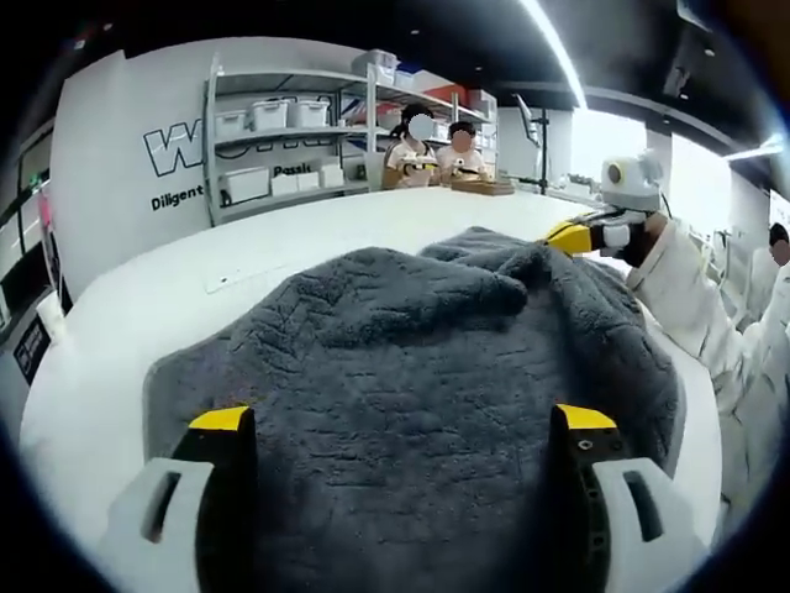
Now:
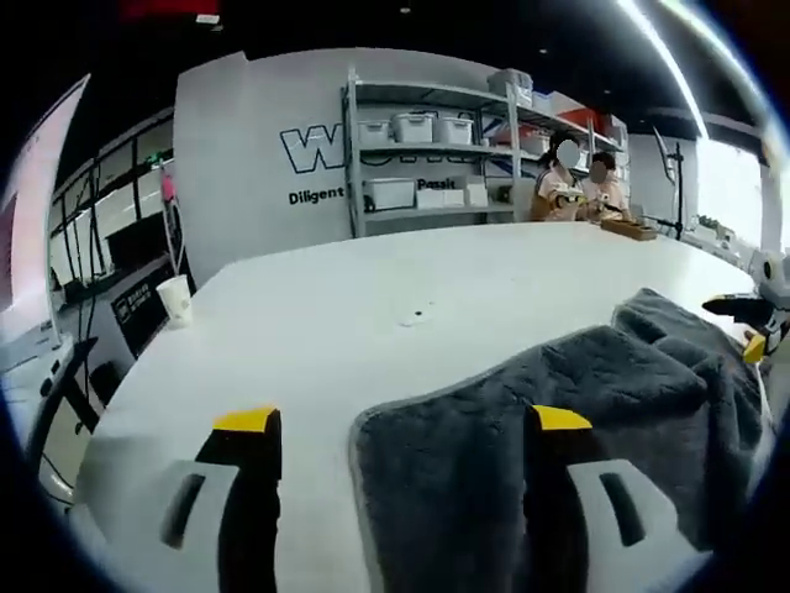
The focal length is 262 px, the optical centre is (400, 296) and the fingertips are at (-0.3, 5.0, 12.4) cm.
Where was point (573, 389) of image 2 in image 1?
[327, 311]
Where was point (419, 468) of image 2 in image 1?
[180, 399]
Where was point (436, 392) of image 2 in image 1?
[208, 338]
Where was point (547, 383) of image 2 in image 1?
[297, 308]
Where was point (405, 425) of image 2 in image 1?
[180, 368]
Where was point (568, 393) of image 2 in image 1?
[321, 315]
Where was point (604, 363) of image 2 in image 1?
[368, 281]
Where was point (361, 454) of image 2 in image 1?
[148, 395]
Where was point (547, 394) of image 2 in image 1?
[295, 319]
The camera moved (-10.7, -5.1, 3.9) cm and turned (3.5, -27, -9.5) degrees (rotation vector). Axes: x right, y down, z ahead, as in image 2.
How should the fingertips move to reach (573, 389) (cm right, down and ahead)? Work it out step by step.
Match in image 1: (327, 311)
Lens distortion: too large to triangulate
Estimated depth ≈ 17.5 cm
Right of the camera ≈ 14.6 cm
Down from the camera ≈ 7.9 cm
Offset = (right, down, depth) - fingertips = (14.6, 7.9, 17.5) - (-0.3, 5.0, 12.4) = (14.9, 2.9, 5.1) cm
Between the fingers? no
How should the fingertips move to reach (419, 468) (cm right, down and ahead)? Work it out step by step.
Match in image 1: (180, 399)
Lens distortion: too large to triangulate
Estimated depth ≈ 14.5 cm
Right of the camera ≈ 1.3 cm
Down from the camera ≈ 11.3 cm
Offset = (right, down, depth) - fingertips = (1.3, 11.3, 14.5) - (-0.3, 5.0, 12.4) = (1.6, 6.3, 2.1) cm
Between the fingers? no
